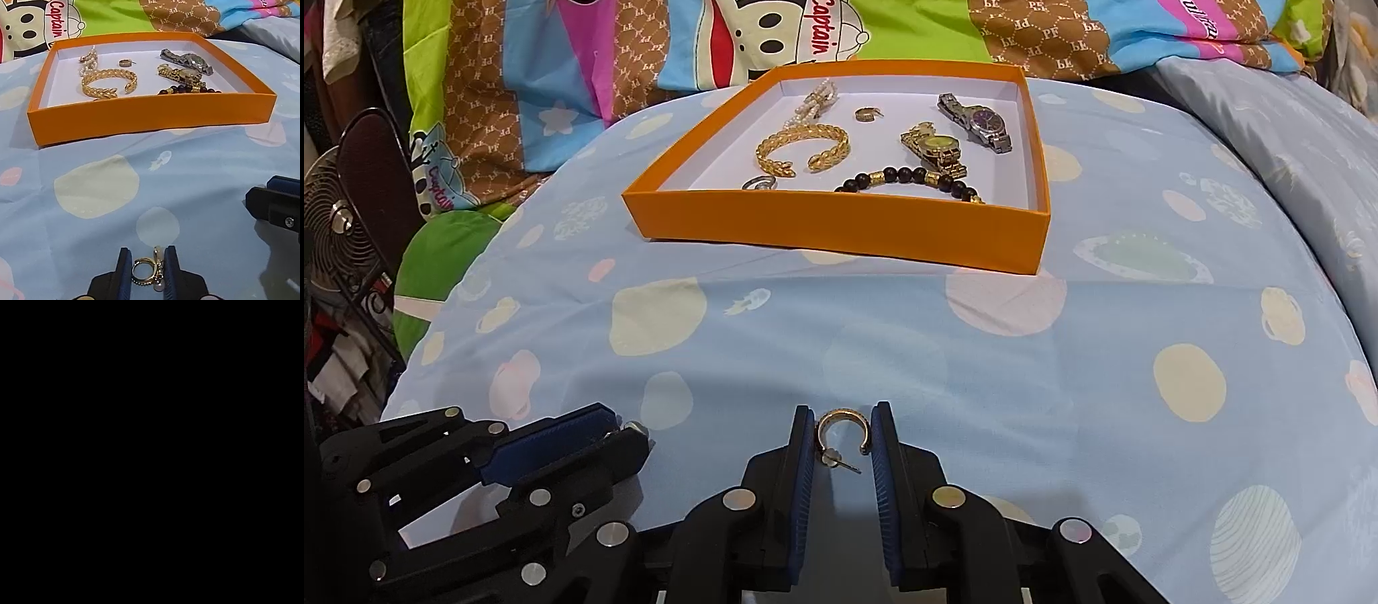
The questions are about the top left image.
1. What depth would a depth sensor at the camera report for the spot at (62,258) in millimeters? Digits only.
120
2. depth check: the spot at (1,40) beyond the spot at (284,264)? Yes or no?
Yes
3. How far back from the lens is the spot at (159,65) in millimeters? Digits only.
312
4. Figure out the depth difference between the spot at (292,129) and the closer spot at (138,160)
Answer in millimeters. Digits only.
43
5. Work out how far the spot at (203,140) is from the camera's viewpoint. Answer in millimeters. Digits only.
195
